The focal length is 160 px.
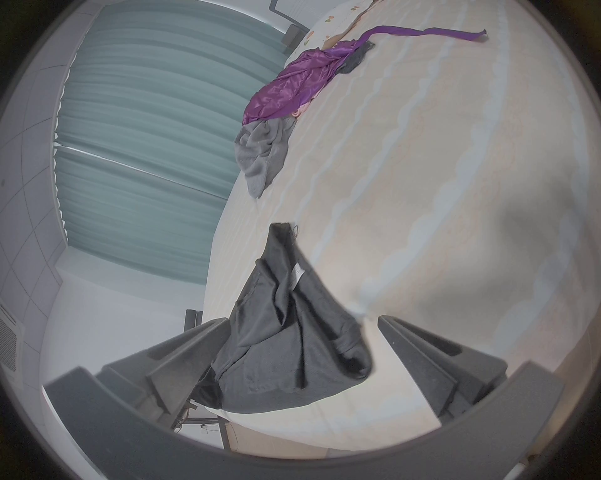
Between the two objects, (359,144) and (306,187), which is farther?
(306,187)

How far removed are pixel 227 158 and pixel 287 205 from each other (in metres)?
1.499

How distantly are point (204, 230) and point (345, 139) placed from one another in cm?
202.8

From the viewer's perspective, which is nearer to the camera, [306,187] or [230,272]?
[306,187]

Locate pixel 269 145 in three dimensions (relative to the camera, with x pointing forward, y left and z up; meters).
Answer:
(0.346, 0.071, 0.224)

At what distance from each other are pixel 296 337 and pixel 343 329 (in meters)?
0.060

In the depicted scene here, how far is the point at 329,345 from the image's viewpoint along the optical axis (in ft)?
0.377

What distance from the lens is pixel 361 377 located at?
3.49 inches

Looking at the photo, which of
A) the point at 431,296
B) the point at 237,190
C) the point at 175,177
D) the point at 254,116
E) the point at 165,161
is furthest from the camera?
the point at 175,177

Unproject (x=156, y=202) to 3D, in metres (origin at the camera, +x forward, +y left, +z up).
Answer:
(1.381, 1.557, 0.412)

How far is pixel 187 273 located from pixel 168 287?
1.345 feet

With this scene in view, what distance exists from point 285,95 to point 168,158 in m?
1.530

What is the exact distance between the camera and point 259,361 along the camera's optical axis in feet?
0.592

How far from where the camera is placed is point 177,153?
1181 millimetres

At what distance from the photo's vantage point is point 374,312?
10.4cm

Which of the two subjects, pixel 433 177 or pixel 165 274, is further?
pixel 165 274

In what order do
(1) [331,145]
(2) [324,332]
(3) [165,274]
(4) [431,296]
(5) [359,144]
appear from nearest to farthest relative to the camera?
(4) [431,296], (2) [324,332], (5) [359,144], (1) [331,145], (3) [165,274]

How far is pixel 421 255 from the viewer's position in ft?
0.291

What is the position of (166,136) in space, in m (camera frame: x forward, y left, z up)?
(1.040, 1.205, 0.940)

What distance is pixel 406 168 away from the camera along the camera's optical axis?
4.32 inches

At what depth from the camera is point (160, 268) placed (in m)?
1.915

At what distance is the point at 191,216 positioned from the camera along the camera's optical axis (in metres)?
1.636

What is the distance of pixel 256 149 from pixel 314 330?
383 millimetres
